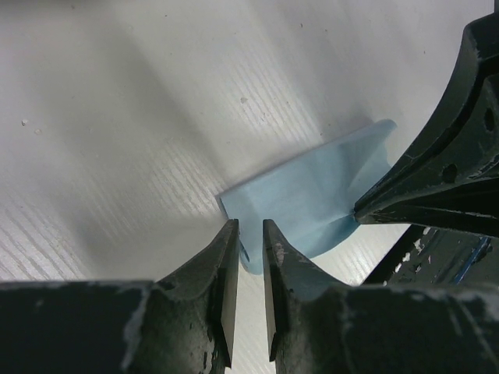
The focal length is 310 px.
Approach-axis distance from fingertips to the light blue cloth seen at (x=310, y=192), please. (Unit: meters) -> 0.040 m
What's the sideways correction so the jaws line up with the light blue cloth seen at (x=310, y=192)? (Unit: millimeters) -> right 39 mm
